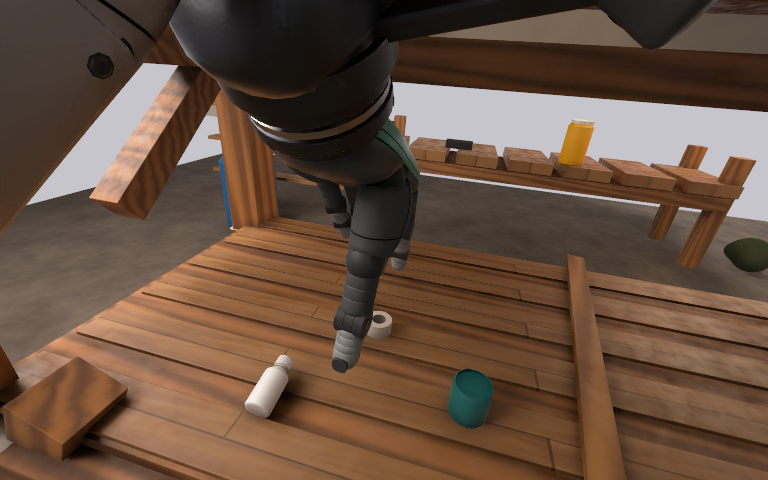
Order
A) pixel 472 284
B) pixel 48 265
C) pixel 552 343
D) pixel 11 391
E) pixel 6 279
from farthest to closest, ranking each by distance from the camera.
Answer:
pixel 48 265 > pixel 6 279 > pixel 472 284 > pixel 552 343 > pixel 11 391

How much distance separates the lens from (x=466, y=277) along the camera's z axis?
34.84 inches

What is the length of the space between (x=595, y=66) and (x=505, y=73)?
0.594ft

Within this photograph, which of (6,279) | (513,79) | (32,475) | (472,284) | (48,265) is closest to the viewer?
(32,475)

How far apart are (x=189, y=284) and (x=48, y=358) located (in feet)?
0.85

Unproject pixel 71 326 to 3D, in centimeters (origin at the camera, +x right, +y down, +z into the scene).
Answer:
(-162.8, 45.1, 173.7)

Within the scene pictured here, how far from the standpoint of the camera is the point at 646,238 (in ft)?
11.14

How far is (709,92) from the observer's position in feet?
2.23

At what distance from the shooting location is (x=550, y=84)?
74.3 centimetres

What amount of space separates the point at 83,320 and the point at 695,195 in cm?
347.0

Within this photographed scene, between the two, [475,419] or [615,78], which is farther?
[615,78]

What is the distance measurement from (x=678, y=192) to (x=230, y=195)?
2.38 meters

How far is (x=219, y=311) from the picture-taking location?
69.8cm

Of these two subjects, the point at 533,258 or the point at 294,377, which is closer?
the point at 294,377

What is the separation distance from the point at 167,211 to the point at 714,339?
3.71 meters

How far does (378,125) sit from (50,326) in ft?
7.88

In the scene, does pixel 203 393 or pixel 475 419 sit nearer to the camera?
pixel 475 419

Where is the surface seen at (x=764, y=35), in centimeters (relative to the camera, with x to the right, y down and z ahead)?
(281.5, -151.3, 246.7)

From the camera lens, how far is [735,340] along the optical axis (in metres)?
0.73

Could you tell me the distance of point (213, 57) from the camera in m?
0.09

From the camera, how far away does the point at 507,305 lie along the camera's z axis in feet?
2.62

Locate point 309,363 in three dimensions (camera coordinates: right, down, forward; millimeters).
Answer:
(-131, 217, 586)

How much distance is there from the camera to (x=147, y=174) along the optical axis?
0.69m
